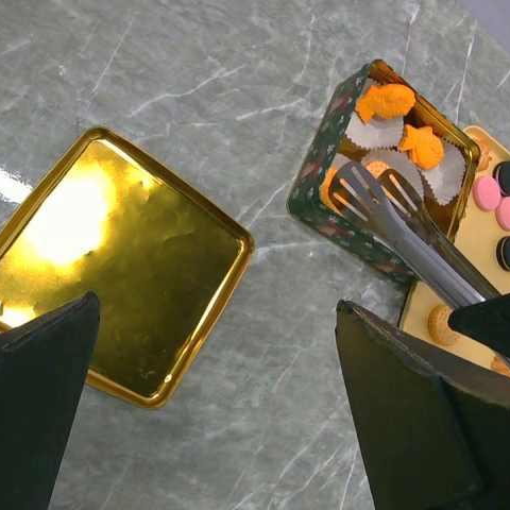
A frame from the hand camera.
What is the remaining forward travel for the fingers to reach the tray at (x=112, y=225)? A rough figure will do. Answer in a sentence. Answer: For the fingertips to be even with the tray at (x=112, y=225), the arm must advance 6 in.
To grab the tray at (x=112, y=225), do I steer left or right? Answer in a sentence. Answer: Measured against the claw, the tray at (x=112, y=225) lies left.
